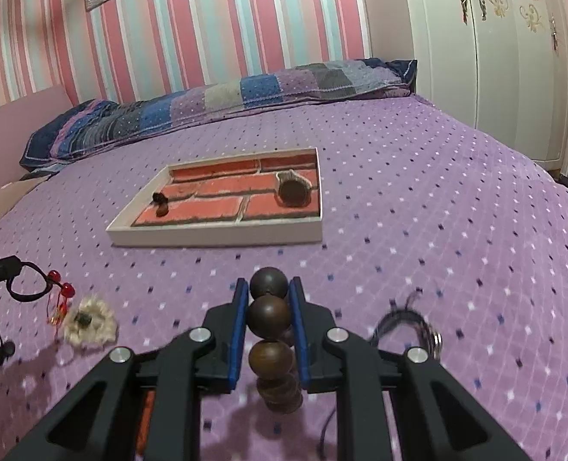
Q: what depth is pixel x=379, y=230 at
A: 12.8 inches
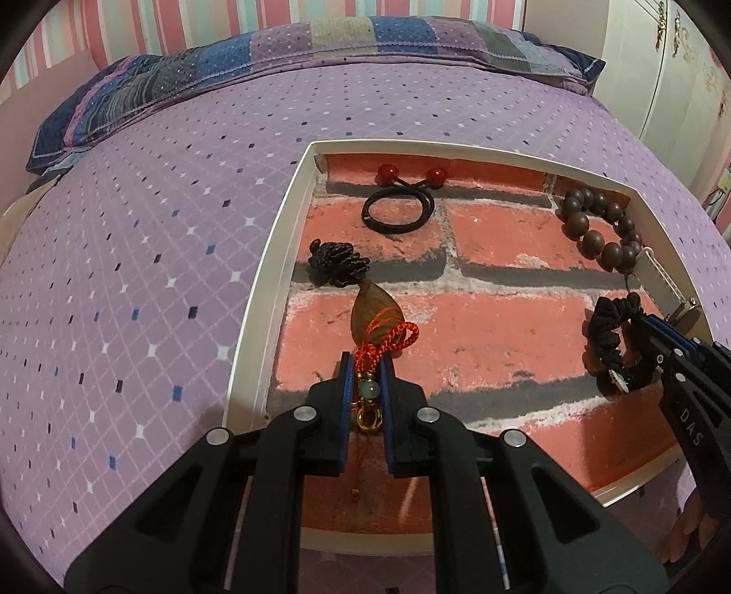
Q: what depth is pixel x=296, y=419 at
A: 2.8 inches
